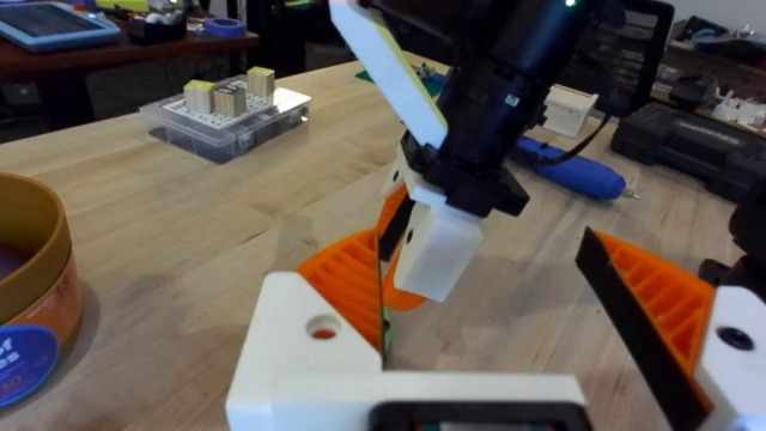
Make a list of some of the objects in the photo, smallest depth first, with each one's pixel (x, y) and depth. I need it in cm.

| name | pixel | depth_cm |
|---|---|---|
| clear plastic organizer box | [216, 138] | 53.3 |
| small wooden block | [228, 99] | 55.2 |
| small wooden block | [198, 93] | 55.2 |
| blue electric screwdriver | [590, 178] | 58.0 |
| small wooden block | [261, 83] | 60.7 |
| black tool case | [729, 159] | 64.6 |
| white plastic box | [567, 109] | 76.5 |
| blue tablet | [36, 26] | 100.1 |
| blue tape roll | [214, 26] | 128.8 |

